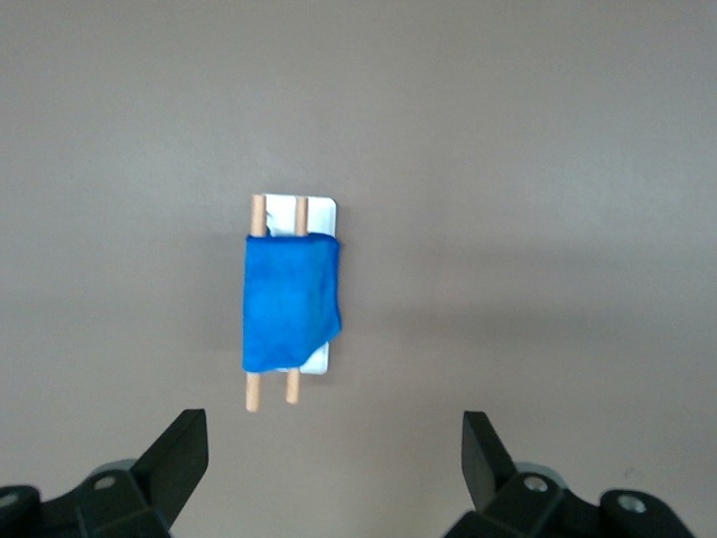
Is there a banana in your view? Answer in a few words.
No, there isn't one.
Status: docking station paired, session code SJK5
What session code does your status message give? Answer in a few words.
The code is SJK5.
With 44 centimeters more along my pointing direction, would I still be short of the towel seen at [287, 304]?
Nope.
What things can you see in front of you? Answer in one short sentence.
I can see a blue cloth, two wooden sticks and a flat white object on a grey surface, with my black gripper fingers at the bottom.
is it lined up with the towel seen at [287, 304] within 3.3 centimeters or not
Nope.
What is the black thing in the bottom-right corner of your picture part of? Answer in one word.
Gripper
